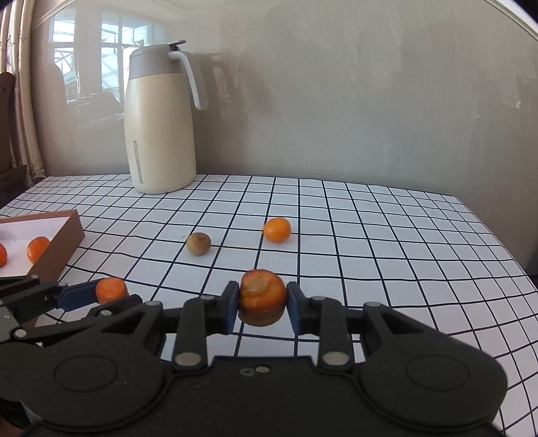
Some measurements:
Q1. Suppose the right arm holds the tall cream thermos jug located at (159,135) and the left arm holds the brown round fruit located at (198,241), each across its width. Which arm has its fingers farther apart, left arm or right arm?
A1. right arm

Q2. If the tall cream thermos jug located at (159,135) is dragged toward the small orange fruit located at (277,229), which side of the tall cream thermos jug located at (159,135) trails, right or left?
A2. left

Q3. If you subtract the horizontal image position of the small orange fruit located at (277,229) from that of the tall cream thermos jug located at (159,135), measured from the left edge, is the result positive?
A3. no

